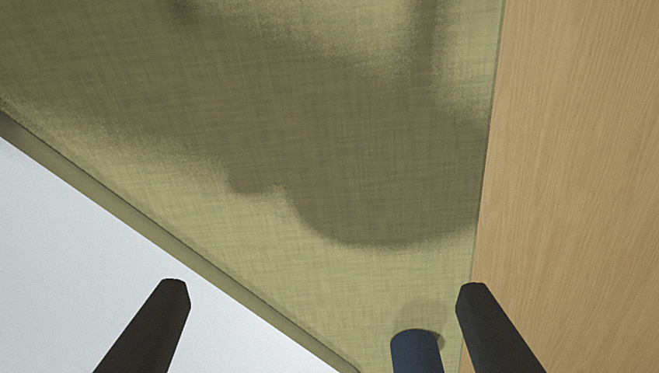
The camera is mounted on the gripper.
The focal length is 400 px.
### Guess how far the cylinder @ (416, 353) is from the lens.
0.222 meters

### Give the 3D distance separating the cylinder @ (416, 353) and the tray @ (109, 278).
0.168 meters

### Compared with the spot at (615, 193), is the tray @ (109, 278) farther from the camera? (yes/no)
No

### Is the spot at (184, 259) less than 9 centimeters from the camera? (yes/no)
No

